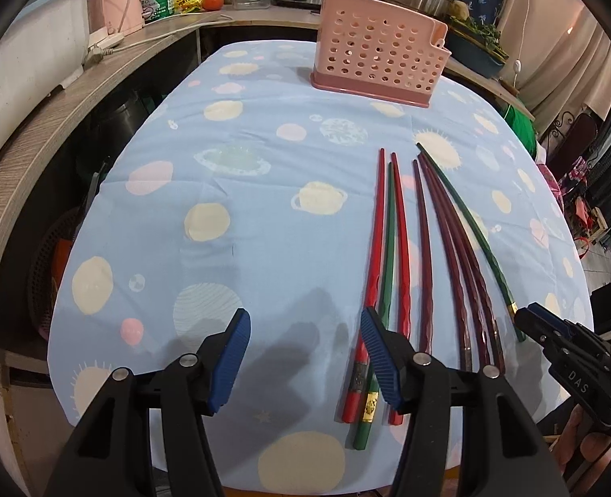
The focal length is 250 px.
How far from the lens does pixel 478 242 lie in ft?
0.637

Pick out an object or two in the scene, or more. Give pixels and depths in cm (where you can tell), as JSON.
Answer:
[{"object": "pink appliance", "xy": [115, 6]}, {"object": "pink perforated holder", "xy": [379, 54], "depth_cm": 23.3}, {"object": "wooden counter", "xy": [63, 106]}, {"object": "blue planet-print tablecloth", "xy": [263, 179], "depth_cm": 19.5}]

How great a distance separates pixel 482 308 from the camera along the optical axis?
0.535ft

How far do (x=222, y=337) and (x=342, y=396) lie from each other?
0.085 metres

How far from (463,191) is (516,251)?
92mm

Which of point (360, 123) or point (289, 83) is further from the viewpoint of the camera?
point (289, 83)

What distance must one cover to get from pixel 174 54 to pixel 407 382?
0.710 m

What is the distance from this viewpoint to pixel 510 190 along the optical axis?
0.242 m

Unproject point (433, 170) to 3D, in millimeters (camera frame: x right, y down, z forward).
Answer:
(136, -82, 227)

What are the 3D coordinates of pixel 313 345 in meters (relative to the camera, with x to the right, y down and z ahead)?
(0.005, 0.059, 0.141)

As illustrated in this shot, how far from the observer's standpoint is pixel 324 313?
5.95 inches

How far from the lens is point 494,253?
0.627 feet

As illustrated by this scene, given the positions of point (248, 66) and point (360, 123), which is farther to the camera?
point (248, 66)

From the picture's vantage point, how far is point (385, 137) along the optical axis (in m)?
0.243

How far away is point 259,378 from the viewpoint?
128mm

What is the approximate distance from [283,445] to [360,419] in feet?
0.159

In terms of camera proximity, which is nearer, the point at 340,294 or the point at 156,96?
the point at 340,294

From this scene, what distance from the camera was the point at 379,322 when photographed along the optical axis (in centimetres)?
10.2
